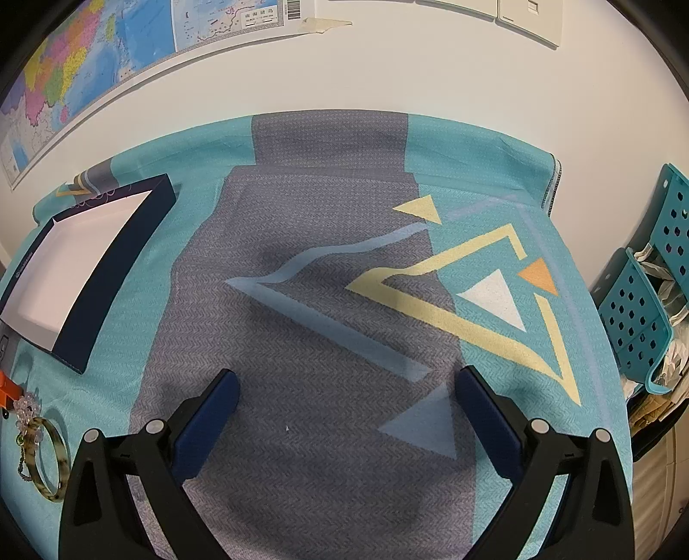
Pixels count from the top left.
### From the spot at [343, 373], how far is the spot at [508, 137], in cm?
30.4 centimeters

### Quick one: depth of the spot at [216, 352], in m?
0.118 meters

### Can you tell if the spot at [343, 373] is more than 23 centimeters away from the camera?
No

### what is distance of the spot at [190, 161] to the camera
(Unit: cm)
25.6 centimeters

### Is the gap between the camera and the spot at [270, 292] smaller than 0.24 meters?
Yes

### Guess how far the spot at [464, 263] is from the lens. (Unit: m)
0.151 meters

